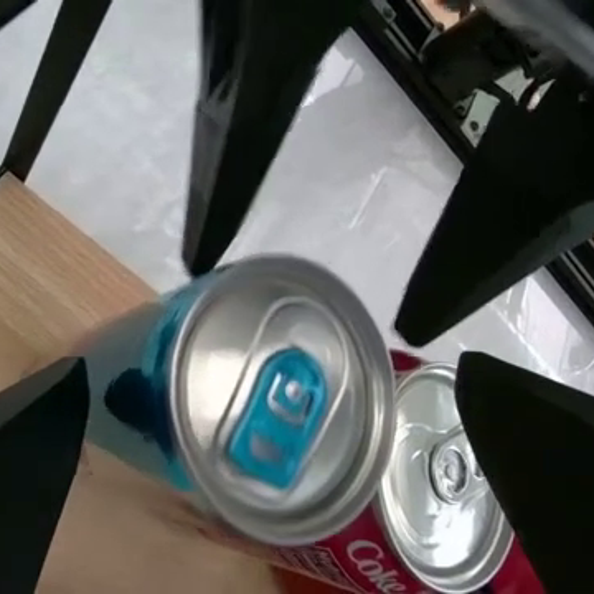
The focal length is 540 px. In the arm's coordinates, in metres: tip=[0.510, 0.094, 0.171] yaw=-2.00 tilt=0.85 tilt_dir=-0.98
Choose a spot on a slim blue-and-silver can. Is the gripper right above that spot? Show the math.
Slim blue-and-silver can: at (240, 372)
Where the gripper would land: (274, 388)
Error right in the picture ≈ -0.013 m
Error up in the picture ≈ 0.000 m
Picture right, in the arm's axes = (cos(yaw), sin(yaw)) = (cos(-2.00), sin(-2.00)) = (-0.416, -0.909)
Picture up, in the arm's axes = (-sin(yaw), cos(yaw)) = (0.909, -0.416)
Move = error right × picture right + error up × picture up = -0.013 × (-0.416, -0.909) + 0.000 × (0.909, -0.416) = (0.005, 0.012) m
Target = tip + move = (0.510, 0.094) + (0.005, 0.012) = (0.515, 0.106) m
Length of the move = √(0.005² + 0.012²) = 0.013 m
Lined up (within 0.02 m)? 0.013 < 0.02, so yes
